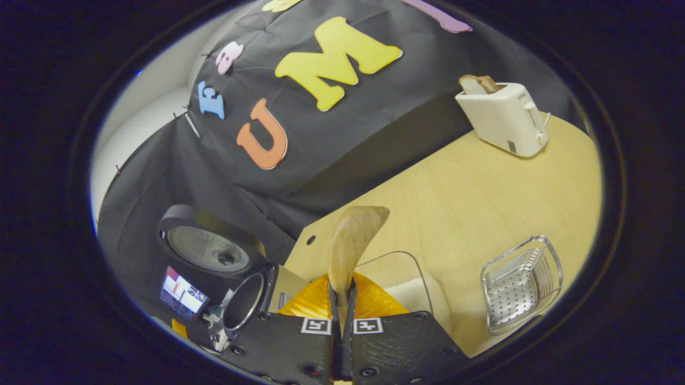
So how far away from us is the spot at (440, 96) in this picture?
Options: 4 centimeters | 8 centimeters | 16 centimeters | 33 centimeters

33 centimeters

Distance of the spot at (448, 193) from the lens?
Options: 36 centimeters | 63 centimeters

36 centimeters

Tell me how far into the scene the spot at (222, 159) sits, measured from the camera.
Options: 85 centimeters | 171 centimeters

85 centimeters

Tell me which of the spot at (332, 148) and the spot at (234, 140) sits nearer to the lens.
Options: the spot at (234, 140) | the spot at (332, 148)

the spot at (332, 148)

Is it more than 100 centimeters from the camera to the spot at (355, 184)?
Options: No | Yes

No

